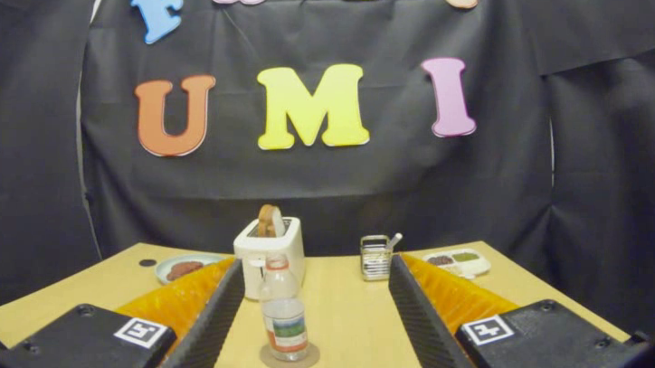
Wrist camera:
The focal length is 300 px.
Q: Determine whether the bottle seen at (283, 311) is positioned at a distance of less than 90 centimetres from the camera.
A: Yep
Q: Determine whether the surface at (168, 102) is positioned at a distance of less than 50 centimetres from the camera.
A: Nope
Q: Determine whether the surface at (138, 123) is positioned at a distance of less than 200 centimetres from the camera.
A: Yep
